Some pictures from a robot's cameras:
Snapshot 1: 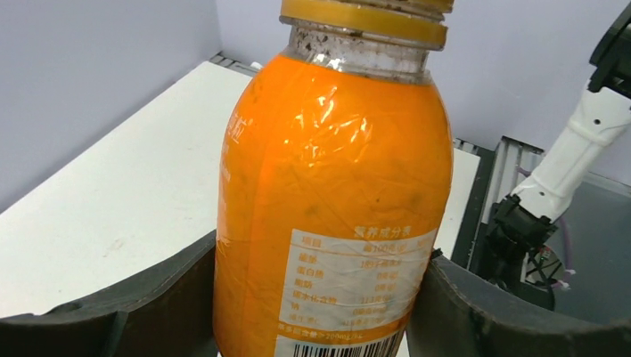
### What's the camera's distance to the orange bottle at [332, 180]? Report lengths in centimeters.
7.9 cm

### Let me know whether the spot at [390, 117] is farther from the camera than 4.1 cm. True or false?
True

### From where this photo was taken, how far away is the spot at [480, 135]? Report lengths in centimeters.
85.8 cm

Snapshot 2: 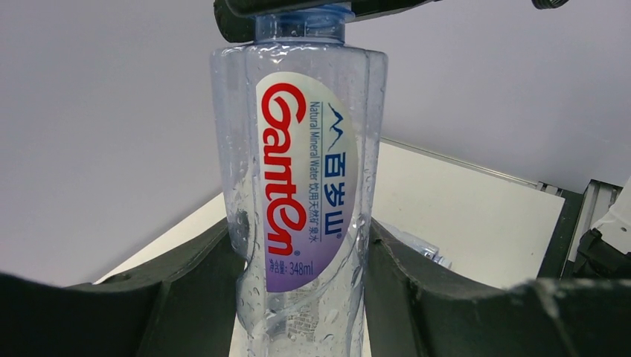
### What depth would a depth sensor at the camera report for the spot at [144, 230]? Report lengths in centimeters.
72.8 cm

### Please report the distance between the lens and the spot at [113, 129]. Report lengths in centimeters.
60.3 cm

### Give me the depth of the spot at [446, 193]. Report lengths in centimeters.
75.6 cm

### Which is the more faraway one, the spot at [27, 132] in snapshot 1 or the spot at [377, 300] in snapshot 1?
The spot at [27, 132] in snapshot 1

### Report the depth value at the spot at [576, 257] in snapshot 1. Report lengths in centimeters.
64.5 cm

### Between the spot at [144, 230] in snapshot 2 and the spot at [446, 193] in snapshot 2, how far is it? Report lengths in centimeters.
70.3 cm

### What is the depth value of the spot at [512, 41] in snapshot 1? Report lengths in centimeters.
70.5 cm

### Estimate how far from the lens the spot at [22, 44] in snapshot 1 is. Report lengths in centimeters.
59.7 cm

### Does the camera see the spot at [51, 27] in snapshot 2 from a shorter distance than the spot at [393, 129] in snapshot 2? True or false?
True

